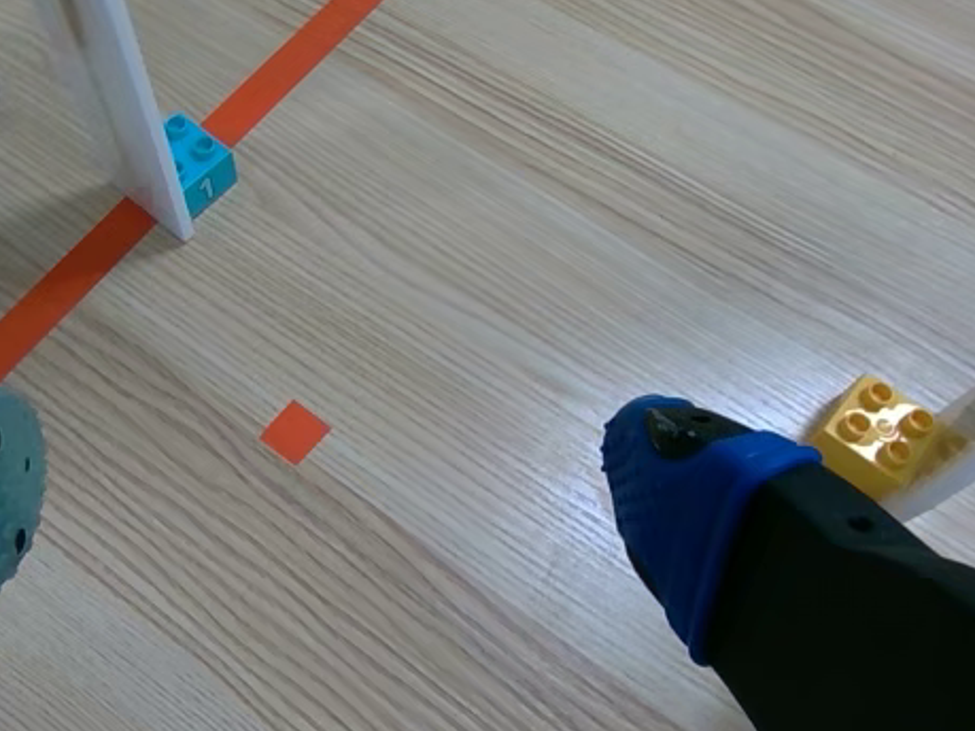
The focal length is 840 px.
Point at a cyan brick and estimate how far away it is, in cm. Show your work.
Position in the image: (200, 166)
Edges: (192, 121), (214, 201)
Apparent span = √((214 − 192)² + (201 − 121)²) = 83 px
Actual span ≈ 3.4 cm
Distance = focal length × actual span ÷ apparent span = 840 × 3.4 ÷ 83 = 34.4 cm
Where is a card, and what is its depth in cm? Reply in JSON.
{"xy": [92, 49], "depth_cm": 26.6}
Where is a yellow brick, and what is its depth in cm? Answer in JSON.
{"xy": [884, 430], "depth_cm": 29.9}
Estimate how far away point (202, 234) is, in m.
0.350
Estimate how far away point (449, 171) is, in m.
0.363
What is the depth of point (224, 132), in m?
0.370
